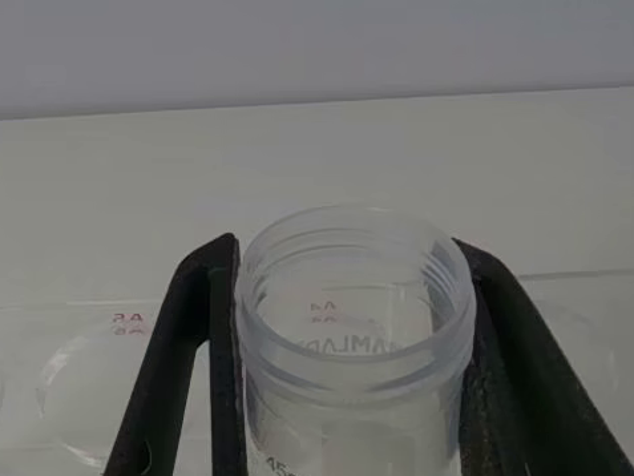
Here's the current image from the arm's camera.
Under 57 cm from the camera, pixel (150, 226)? yes
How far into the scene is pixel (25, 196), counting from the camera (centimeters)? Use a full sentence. In camera coordinates, pixel (25, 196) has a depth of 31 cm.
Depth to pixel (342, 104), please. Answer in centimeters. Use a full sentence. By my estimate, pixel (342, 104) is 35 cm from the camera.
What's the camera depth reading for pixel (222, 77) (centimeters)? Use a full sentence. From where the picture was taken, pixel (222, 77) is about 34 cm away.
